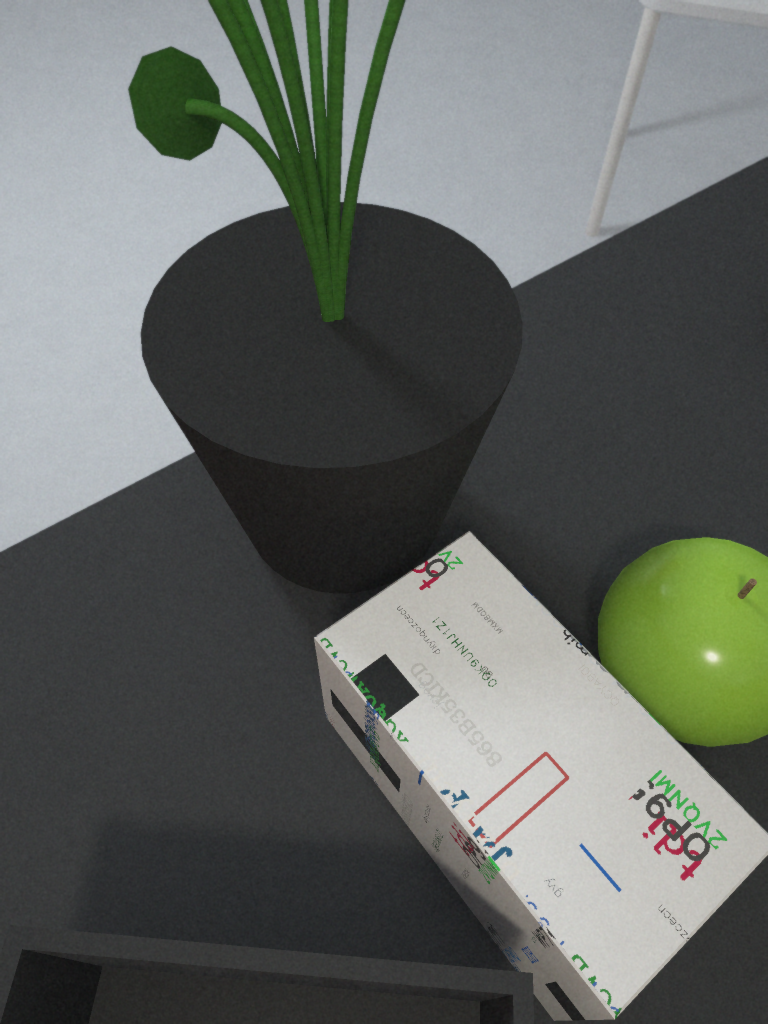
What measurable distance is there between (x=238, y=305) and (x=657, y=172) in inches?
69.28

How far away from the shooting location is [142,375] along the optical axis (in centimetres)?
137.8

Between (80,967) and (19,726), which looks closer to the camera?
(80,967)

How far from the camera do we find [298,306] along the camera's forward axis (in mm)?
276

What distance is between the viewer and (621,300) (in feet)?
1.504

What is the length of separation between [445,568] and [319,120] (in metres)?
0.146

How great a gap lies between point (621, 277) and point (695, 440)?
0.422 feet

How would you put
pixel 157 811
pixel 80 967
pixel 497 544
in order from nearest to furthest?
pixel 80 967 → pixel 157 811 → pixel 497 544

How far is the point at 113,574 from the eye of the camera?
1.153 ft

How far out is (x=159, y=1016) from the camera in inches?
10.06

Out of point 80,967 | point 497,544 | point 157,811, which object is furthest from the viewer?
point 497,544

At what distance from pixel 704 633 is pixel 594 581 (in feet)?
0.299

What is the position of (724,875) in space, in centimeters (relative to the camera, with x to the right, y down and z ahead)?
(9.4, 10.0, 21.1)

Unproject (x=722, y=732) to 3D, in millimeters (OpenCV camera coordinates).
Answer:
(119, 78, 270)

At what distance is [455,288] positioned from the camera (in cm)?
28.2

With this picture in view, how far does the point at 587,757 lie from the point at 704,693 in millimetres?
61

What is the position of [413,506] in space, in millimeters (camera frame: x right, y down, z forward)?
(11, -2, 279)

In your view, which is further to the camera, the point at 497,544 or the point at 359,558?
the point at 497,544

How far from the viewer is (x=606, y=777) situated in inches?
8.89

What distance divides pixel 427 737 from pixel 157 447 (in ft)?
3.741

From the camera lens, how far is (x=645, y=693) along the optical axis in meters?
0.277

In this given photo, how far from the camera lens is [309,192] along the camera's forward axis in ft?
0.746
